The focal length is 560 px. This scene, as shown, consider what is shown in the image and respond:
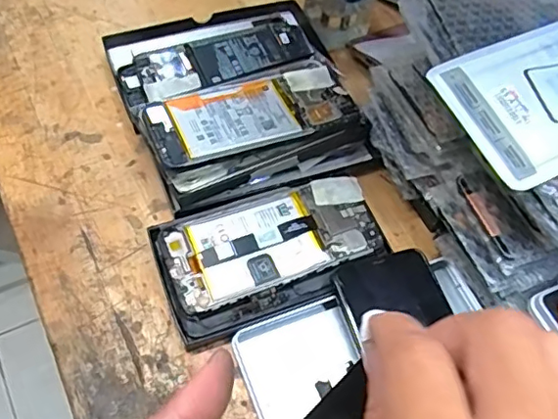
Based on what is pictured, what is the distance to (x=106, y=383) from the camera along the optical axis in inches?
14.65

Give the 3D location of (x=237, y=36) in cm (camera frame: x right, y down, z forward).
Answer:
(-3.9, -16.1, 51.9)

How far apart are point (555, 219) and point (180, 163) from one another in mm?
250

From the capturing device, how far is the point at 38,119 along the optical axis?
47.4 centimetres

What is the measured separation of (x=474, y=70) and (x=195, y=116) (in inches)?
8.11

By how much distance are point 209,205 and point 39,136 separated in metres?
0.16

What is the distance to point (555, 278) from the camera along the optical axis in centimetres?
37.8

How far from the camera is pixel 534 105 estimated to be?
1.106ft

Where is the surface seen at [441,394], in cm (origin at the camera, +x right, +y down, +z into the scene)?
(4.7, 5.3, 16.1)

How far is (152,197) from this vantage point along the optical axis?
0.45m

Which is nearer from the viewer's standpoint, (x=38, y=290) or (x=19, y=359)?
(x=38, y=290)

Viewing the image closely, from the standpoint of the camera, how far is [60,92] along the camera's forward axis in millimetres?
492

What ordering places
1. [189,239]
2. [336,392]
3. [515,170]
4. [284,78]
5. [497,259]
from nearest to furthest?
[336,392] < [515,170] < [497,259] < [189,239] < [284,78]

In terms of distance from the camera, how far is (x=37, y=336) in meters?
1.07

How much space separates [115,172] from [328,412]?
0.960 ft

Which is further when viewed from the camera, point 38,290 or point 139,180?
point 139,180

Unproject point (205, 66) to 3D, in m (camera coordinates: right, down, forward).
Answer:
(-0.067, -0.129, 0.503)

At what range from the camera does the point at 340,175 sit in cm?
45.9

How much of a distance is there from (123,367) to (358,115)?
0.26 metres

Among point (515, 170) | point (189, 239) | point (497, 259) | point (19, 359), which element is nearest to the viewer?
point (515, 170)

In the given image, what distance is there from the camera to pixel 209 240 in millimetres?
413

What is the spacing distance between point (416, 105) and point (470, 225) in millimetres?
94

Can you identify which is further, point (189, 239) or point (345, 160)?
point (345, 160)
